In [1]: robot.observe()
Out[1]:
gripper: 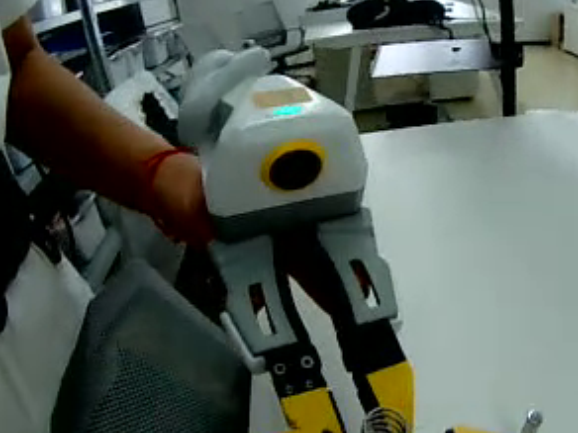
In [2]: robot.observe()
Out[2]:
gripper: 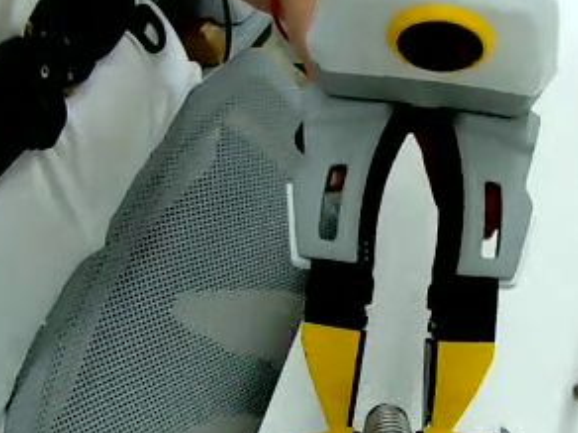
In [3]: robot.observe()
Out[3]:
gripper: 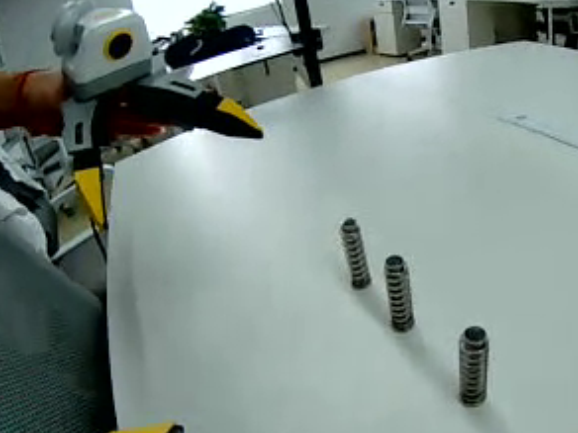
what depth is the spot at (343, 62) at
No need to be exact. The spot at (343, 62) sits about 476 centimetres away.
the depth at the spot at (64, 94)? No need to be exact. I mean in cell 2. Somewhere near 18 centimetres.
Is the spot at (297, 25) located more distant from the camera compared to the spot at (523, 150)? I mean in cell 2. yes
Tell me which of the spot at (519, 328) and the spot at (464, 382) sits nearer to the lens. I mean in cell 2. The spot at (464, 382), by the look of it.
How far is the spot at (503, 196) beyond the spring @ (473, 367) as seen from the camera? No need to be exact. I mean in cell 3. 19 centimetres behind.
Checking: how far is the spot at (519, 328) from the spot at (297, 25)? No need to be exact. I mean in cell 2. They're about 25 centimetres apart.
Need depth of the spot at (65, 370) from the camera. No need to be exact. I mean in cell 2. It's 25 centimetres away.
